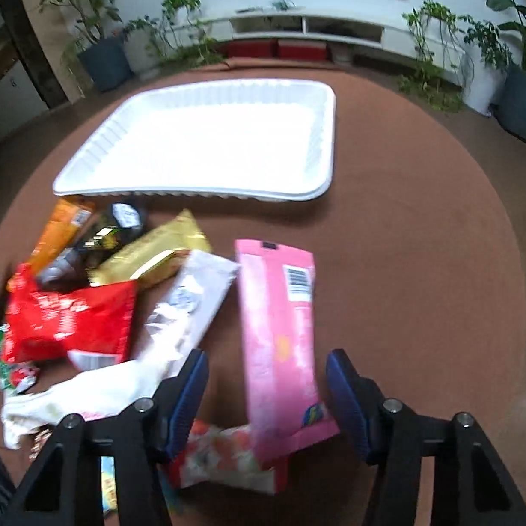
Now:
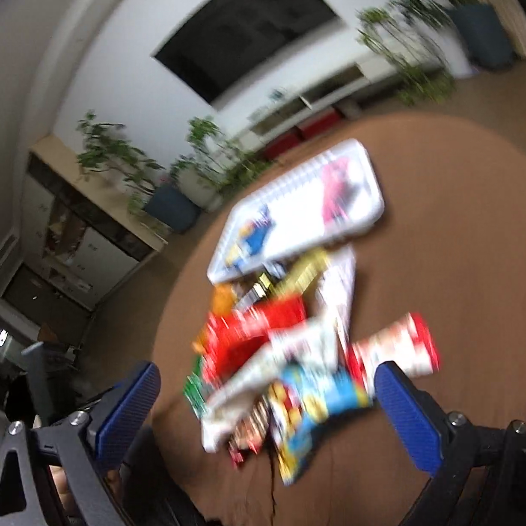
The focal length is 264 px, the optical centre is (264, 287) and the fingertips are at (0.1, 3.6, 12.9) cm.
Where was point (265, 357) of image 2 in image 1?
[51, 398]
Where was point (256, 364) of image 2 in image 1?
[42, 399]
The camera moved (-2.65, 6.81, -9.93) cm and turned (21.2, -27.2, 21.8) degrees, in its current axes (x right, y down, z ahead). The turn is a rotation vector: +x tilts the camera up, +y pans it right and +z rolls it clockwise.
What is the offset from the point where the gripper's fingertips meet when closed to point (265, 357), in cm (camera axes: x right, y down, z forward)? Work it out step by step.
In image 1: (51, 398)
Lens distortion: too large to triangulate
Estimated depth ≈ 19.7 cm
Right of the camera = (x − centre x) × depth / focal length = (265 − 264) × 19.7 / 264 = 0.1 cm
Down from the camera = (y − centre y) × depth / focal length = (357 − 287) × 19.7 / 264 = 5.2 cm
From the fingertips = (right, down, depth) − fingertips = (0.1, 5.2, 19.7) − (0.1, 3.6, 12.9) = (0.0, 1.6, 6.8) cm
Is that point where the fingertips would close? no
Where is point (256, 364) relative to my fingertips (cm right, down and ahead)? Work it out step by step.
In image 1: (42, 399)
Lens distortion: too large to triangulate
Estimated depth ≈ 19.9 cm
Right of the camera ≈ -0.6 cm
Down from the camera ≈ 6.0 cm
From the fingertips = (right, down, depth) − fingertips = (-0.6, 6.0, 19.9) − (0.1, 3.6, 12.9) = (-0.7, 2.4, 7.0) cm
Is that point where the fingertips would close? no
